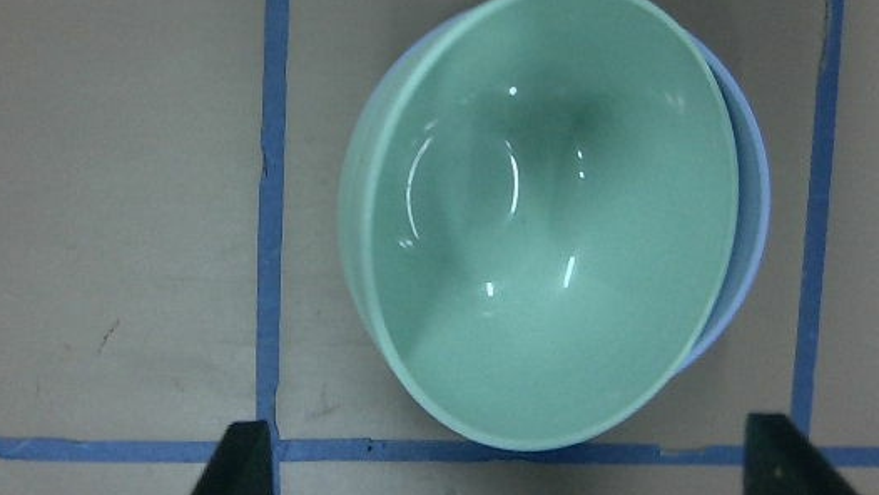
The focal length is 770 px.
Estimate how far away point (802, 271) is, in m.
0.350
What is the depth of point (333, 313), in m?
0.341
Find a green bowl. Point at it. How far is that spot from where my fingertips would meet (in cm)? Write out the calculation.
Where the fingertips would meet: at (502, 435), depth ~ 16.0 cm
Green bowl: at (540, 196), depth ~ 33.4 cm
Forward = object depth - fingertip depth = 33.4 - 16.0 = 17.4 cm
Right of the fingertips ~ 3.0 cm
Down from the fingertips ~ -4.0 cm
Distance = sqrt(forward**2 + right**2 + down**2) = sqrt(17.4**2 + 3.0**2 + (-4.0)**2) = 18.1 cm
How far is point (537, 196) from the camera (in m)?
0.334
